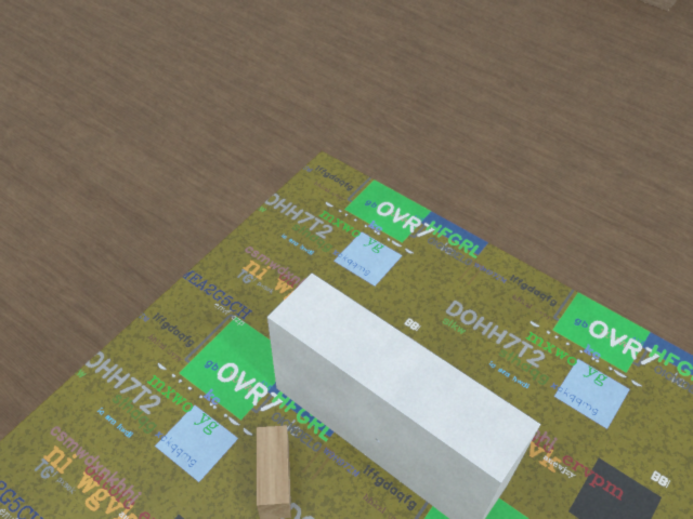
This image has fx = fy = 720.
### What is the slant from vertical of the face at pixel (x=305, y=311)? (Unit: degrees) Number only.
90

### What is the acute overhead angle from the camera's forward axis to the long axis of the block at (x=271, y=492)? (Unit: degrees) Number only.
6

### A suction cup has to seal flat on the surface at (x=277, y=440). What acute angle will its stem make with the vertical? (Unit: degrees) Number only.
0

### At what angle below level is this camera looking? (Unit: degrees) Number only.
53

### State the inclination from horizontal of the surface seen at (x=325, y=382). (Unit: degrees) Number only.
90

